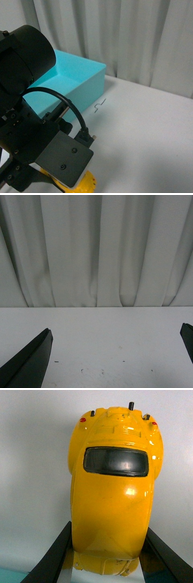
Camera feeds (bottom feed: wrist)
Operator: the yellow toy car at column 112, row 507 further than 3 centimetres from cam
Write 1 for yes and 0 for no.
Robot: 1
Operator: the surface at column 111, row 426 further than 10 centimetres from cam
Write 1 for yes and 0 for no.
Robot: 0
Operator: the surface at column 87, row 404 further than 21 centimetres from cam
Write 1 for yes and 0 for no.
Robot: 0
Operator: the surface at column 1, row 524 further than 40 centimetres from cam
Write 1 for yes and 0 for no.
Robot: 0
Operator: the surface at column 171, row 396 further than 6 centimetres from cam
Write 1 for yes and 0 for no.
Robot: 1
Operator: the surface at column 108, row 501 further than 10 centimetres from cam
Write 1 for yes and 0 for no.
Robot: 0
